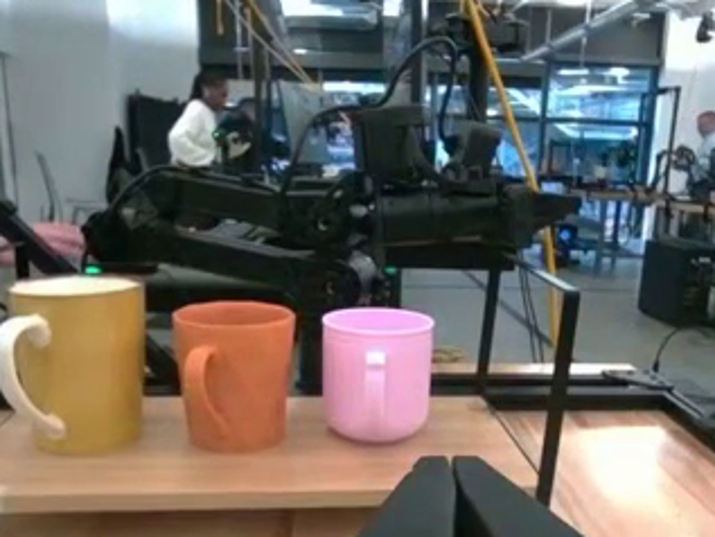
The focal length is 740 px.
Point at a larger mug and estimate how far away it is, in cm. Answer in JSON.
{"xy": [66, 355], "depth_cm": 49.4}
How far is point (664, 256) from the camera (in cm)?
476.3
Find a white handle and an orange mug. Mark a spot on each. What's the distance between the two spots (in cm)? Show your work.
White handle: pixel (21, 323), depth ≈ 47.2 cm
Orange mug: pixel (231, 332), depth ≈ 49.9 cm
Difference across the image ≈ 13.0 cm
Depth difference = 49.9 − 47.2 = 2.7 cm
Straight-line distance = √(difference across the image² + depth difference²) = √(13.0² + 2.7²) = 13.3 cm
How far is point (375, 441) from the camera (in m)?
0.55
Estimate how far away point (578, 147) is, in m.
5.53
